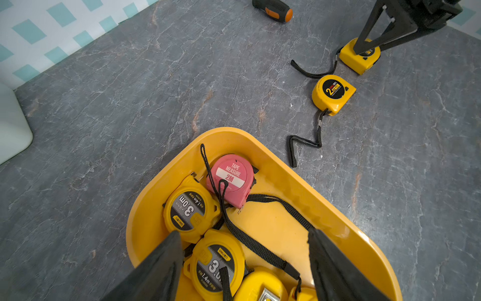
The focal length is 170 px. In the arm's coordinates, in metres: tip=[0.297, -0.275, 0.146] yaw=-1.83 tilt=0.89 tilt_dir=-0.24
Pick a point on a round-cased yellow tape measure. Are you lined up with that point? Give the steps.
Round-cased yellow tape measure: at (214, 266)
Going straight down, the gripper lands at: (245, 232)
Gap right in the image ≈ -0.031 m
Gap up in the image ≈ -0.029 m
Image right, in the arm's axes = (cos(yaw), sin(yaw)) = (cos(-1.83), sin(-1.83)) = (-0.256, -0.967)
Image up, in the arm's axes = (-sin(yaw), cos(yaw)) = (0.967, -0.256)
Move = gap right × image right + gap up × image up = -0.031 × (-0.256, -0.967) + (-0.029) × (0.967, -0.256) = (-0.020, 0.037) m
Goal = tip + move = (0.297, -0.275) + (-0.020, 0.037) = (0.277, -0.238) m
Distance to move = √((-0.020)² + 0.037²) = 0.042 m
Lined up (within 0.02 m)? 0.042 ≥ 0.02, so no
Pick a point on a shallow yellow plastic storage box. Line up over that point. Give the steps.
Shallow yellow plastic storage box: at (276, 171)
Going straight down, the gripper lands at: (245, 232)
Gap right in the image ≈ 0.037 m
Gap up in the image ≈ 0.062 m
Image right, in the arm's axes = (cos(yaw), sin(yaw)) = (cos(-1.83), sin(-1.83)) = (-0.256, -0.967)
Image up, in the arm's axes = (-sin(yaw), cos(yaw)) = (0.967, -0.256)
Move = gap right × image right + gap up × image up = 0.037 × (-0.256, -0.967) + 0.062 × (0.967, -0.256) = (0.050, -0.052) m
Goal = tip + move = (0.297, -0.275) + (0.050, -0.052) = (0.347, -0.327) m
Distance to move = √(0.050² + (-0.052)²) = 0.072 m
Lined up before the move (within 0.02 m)? 0.072 ≥ 0.02, so no
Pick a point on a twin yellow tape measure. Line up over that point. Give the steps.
Twin yellow tape measure: at (188, 208)
Going straight down, the gripper lands at: (245, 232)
Gap right in the image ≈ -0.065 m
Gap up in the image ≈ 0.024 m
Image right, in the arm's axes = (cos(yaw), sin(yaw)) = (cos(-1.83), sin(-1.83)) = (-0.256, -0.967)
Image up, in the arm's axes = (-sin(yaw), cos(yaw)) = (0.967, -0.256)
Move = gap right × image right + gap up × image up = -0.065 × (-0.256, -0.967) + 0.024 × (0.967, -0.256) = (0.040, 0.057) m
Goal = tip + move = (0.297, -0.275) + (0.040, 0.057) = (0.337, -0.218) m
Distance to move = √(0.040² + 0.057²) = 0.070 m
Lined up before the move (within 0.02 m)? 0.070 ≥ 0.02, so no
